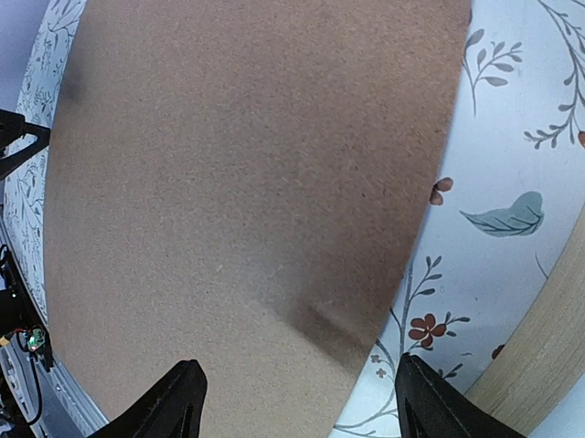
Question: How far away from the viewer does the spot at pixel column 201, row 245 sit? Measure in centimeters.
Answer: I'd estimate 13.8 centimeters.

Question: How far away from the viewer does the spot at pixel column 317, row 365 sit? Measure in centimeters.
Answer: I'd estimate 11.6 centimeters.

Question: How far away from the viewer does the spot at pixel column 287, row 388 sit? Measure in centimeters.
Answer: I'd estimate 12.3 centimeters.

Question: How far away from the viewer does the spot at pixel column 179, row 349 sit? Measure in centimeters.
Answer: I'd estimate 15.2 centimeters.

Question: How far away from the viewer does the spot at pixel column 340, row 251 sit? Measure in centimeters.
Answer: I'd estimate 10.9 centimeters.

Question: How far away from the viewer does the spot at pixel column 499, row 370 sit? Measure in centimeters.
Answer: I'd estimate 8.4 centimeters.

